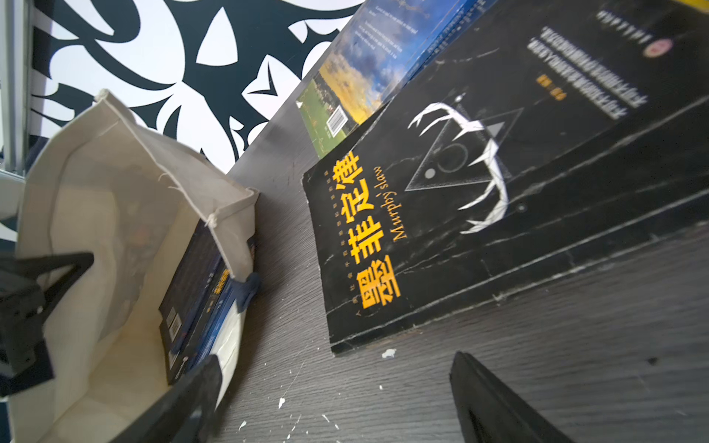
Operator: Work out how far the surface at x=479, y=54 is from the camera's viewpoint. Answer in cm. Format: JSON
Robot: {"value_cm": 15.5}
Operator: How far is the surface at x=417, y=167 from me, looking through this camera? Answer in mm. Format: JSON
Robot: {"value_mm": 164}
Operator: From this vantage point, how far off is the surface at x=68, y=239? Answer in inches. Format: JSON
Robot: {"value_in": 10.6}
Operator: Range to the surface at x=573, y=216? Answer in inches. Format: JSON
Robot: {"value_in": 4.0}
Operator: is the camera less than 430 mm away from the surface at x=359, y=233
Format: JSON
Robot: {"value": true}
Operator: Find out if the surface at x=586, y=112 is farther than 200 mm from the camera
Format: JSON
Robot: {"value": false}
